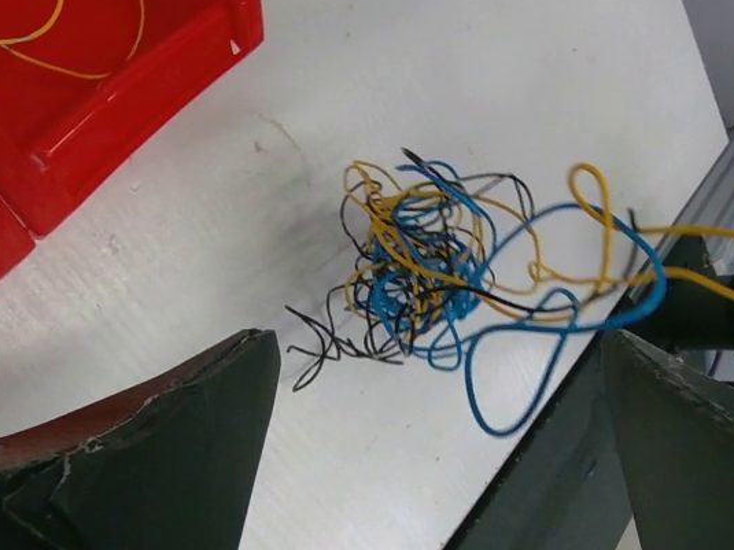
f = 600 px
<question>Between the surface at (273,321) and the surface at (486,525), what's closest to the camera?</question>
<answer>That's the surface at (273,321).</answer>
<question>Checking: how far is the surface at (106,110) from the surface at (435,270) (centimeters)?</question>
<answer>Roughly 13.6 cm in a straight line.</answer>
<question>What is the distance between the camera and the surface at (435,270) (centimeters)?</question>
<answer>The camera is 25.5 cm from the surface at (435,270).</answer>
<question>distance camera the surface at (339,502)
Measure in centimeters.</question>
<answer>29.3 cm, roughly.</answer>
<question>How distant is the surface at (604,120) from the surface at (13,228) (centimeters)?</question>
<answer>That's roughly 41.5 cm.</answer>
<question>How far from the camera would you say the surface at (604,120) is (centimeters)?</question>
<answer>Roughly 45.7 cm.</answer>
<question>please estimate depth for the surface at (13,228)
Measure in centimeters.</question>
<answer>Maybe 18.6 cm.</answer>
